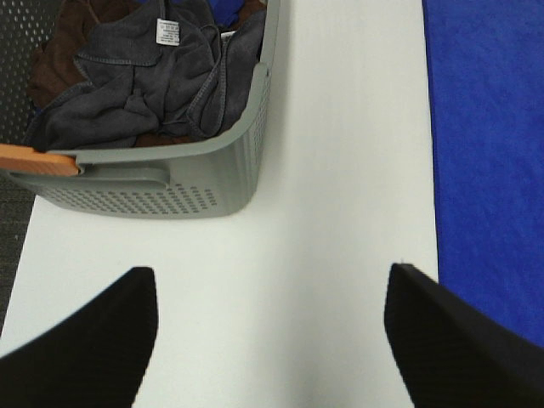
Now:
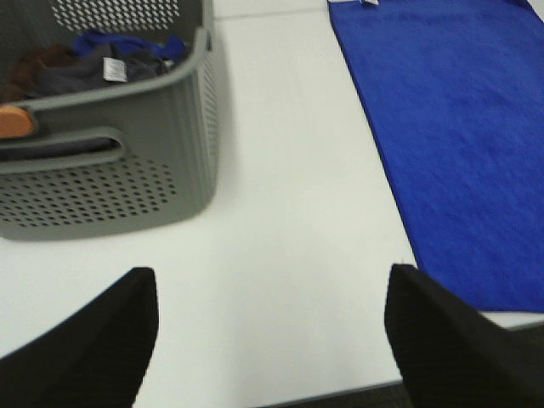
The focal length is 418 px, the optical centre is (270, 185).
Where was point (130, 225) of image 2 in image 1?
[171, 217]
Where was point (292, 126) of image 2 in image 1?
[348, 120]
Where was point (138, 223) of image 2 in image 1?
[179, 217]
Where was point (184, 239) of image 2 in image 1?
[219, 236]
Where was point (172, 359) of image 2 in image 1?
[195, 355]
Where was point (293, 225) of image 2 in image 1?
[326, 241]
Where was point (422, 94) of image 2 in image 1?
[502, 102]
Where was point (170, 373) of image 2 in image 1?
[192, 369]
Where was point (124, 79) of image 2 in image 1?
[177, 44]
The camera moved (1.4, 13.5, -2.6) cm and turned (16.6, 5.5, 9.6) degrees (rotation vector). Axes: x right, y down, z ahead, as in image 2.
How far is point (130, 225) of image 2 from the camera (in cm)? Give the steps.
In image 1: (171, 217)
Lens distortion: small
With the camera's turn undone = (171, 217) rotated by (-16.6, -5.5, -9.6) degrees = (137, 370)
Parallax in y = 370 - 225 = 145 px
Pixels from centre = 370 - 185 = 185 px
Depth = (focal length * move down - pixels from centre * move ahead) / parallax = (418 * 13.5 - 185 * (-2.6)) / 145 = (5643 - (-481)) / 145 = 6124 / 145 = 42.2 cm
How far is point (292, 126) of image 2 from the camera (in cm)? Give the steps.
In image 1: (348, 120)
Lens distortion: small
With the camera's turn undone = (348, 120) rotated by (-16.6, -5.5, -9.6) degrees = (305, 233)
Parallax in y = 233 - 126 = 107 px
Pixels from centre = 233 - 185 = 48 px
Depth = (focal length * move down - pixels from centre * move ahead) / parallax = (418 * 13.5 - 48 * (-2.6)) / 107 = (5643 - (-124.8)) / 107 = 5767.8 / 107 = 53.9 cm
